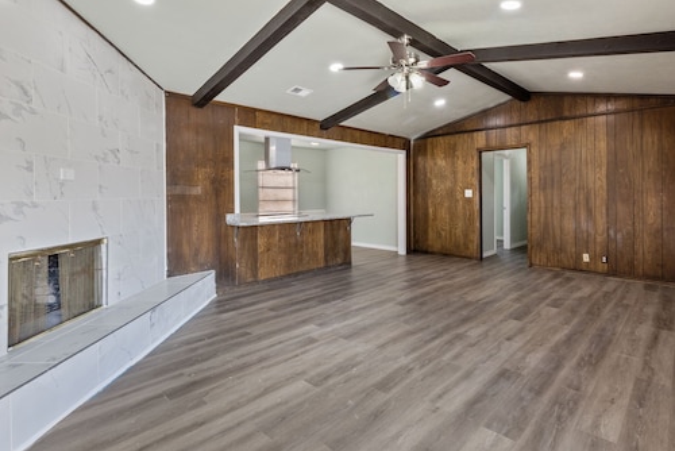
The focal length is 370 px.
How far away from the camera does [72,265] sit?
124 inches

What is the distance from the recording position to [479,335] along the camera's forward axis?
3.35 meters

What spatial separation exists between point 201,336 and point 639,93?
6.30 m

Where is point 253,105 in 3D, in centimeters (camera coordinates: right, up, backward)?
(-120, 173, -525)

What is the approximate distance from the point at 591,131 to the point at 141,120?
246 inches

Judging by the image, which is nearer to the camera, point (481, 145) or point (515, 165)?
point (481, 145)

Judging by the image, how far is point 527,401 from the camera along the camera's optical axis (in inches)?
91.4

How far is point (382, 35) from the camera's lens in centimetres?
362

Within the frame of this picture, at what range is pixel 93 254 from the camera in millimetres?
3405

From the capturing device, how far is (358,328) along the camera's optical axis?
3.60m

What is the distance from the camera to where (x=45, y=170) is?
272 cm

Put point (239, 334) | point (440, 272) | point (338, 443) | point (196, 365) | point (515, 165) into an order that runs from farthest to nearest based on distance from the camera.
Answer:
point (515, 165) → point (440, 272) → point (239, 334) → point (196, 365) → point (338, 443)

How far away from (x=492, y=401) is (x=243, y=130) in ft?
14.9

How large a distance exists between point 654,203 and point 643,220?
0.28m

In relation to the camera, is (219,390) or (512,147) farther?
(512,147)

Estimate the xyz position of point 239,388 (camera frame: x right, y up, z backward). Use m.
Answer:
(-0.65, -1.08, -2.59)

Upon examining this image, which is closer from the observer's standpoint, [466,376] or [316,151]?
[466,376]

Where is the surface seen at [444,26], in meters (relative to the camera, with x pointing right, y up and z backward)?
(1.05, 1.95, -3.40)

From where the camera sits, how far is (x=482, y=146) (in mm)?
6679

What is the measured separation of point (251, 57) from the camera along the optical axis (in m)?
3.68

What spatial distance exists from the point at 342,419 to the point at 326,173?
8.07 metres

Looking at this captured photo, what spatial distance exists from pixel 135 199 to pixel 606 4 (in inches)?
184

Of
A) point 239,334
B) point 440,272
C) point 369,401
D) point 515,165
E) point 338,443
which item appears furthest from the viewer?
point 515,165
